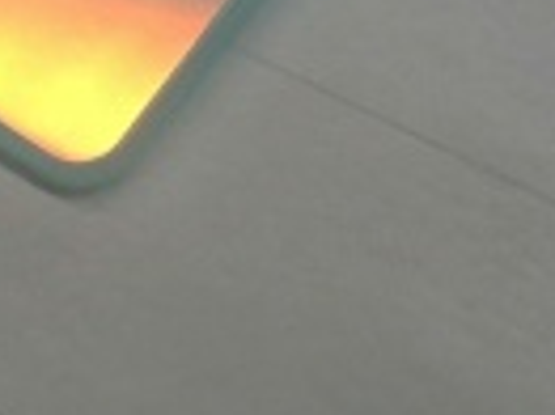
The camera sees the point at [302, 120] at a depth of 19.7 cm.
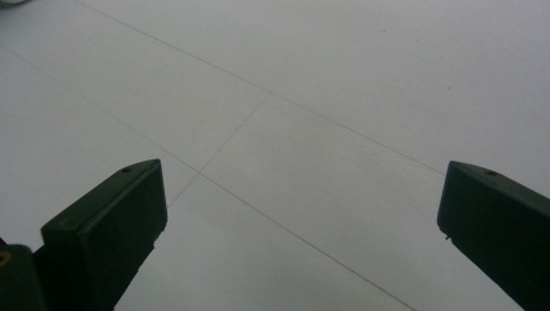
The camera sees the point at [404, 219] at a depth of 18.4 cm.
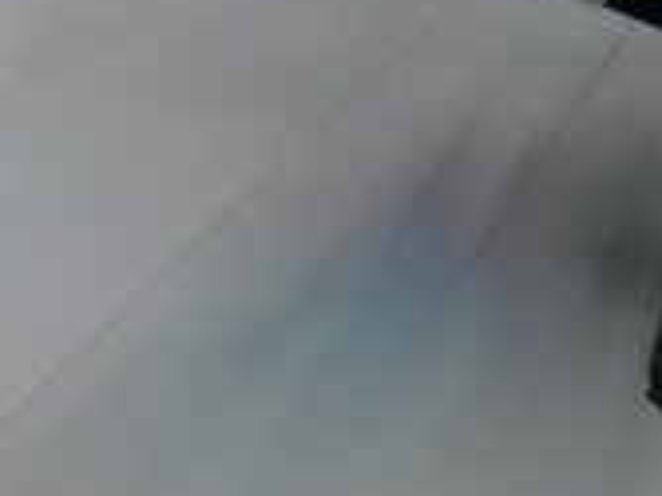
The camera sees the point at [600, 394] at a depth of 34.7 cm.
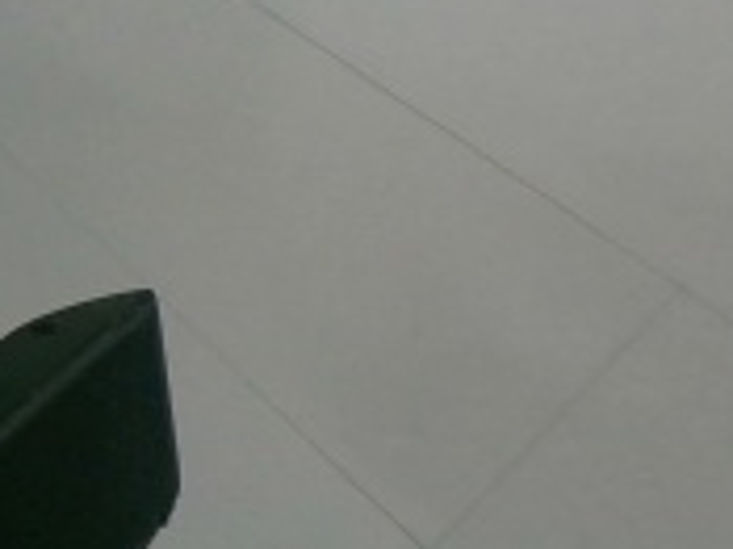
The camera sees the point at [366, 136] at a depth of 27.9 cm.
